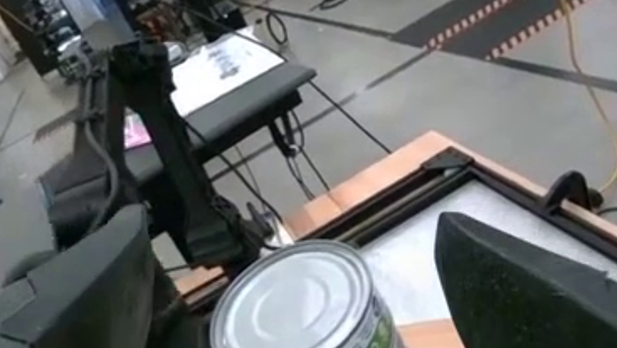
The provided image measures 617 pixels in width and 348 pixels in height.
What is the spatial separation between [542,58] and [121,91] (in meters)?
2.657

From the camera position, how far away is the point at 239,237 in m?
0.759

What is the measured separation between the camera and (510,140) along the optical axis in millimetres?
2368

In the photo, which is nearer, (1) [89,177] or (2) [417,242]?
(1) [89,177]

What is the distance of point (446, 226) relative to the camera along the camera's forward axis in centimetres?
11.2

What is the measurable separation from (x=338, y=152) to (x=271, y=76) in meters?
1.692

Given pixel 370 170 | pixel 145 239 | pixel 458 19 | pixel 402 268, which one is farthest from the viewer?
pixel 458 19

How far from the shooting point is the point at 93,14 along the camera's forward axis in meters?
1.063

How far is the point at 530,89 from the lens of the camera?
8.561ft

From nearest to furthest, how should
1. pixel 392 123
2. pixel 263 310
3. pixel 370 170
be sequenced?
pixel 263 310
pixel 370 170
pixel 392 123

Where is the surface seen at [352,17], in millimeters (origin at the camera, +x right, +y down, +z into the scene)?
(352, -1297, 4491)

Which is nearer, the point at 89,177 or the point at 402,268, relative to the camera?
the point at 89,177

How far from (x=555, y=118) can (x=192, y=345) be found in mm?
2223

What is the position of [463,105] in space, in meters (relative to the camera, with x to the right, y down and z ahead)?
(0.744, -0.341, 2.727)

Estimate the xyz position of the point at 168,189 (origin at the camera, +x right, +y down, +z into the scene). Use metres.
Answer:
(-0.268, 0.029, 1.021)

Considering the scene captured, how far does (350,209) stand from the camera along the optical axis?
878 millimetres

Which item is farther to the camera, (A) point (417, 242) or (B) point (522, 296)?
(A) point (417, 242)

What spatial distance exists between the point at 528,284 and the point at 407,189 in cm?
78.8

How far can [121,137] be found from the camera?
0.528 m

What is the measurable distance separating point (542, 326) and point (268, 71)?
1.129 meters

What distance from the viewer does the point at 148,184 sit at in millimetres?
1001

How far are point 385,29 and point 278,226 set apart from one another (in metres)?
3.317

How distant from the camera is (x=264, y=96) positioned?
1.085 metres
